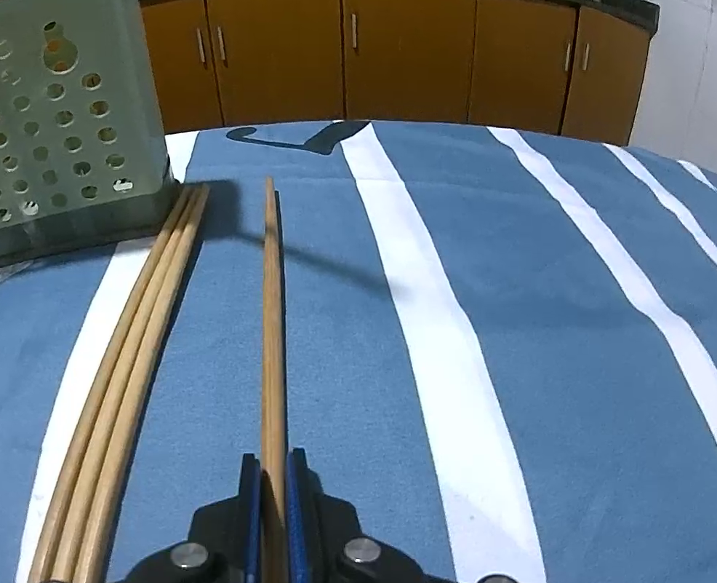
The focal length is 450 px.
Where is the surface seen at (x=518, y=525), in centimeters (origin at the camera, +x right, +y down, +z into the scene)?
(5.2, 6.7, 11.6)

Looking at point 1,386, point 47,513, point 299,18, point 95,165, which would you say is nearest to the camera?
point 47,513

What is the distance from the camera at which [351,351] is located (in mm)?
163

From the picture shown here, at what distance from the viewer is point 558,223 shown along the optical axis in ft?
0.820

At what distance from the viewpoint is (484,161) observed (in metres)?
0.303

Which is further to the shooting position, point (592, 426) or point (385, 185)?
point (385, 185)

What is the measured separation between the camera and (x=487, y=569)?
0.347ft

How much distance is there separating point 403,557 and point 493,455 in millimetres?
73

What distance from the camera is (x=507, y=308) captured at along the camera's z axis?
0.188 m

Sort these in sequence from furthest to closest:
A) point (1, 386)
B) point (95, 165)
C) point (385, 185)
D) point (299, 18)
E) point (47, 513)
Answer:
point (299, 18)
point (385, 185)
point (95, 165)
point (1, 386)
point (47, 513)

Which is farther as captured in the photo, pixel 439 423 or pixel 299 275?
pixel 299 275

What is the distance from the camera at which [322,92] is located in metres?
1.293

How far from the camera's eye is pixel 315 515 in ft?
0.274

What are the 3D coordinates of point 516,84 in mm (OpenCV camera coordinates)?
(562, -710, 1349)

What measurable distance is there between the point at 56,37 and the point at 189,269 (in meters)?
0.126

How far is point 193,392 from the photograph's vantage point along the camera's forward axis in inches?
5.67

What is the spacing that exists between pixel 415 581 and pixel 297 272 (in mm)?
149

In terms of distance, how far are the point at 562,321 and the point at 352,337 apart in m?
0.096

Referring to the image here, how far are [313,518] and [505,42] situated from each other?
153.6 cm

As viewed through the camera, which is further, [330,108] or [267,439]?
[330,108]

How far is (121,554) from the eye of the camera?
0.098 metres

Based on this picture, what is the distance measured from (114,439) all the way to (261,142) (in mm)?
239

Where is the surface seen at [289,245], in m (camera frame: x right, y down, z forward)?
(-0.033, -0.022, 0.211)
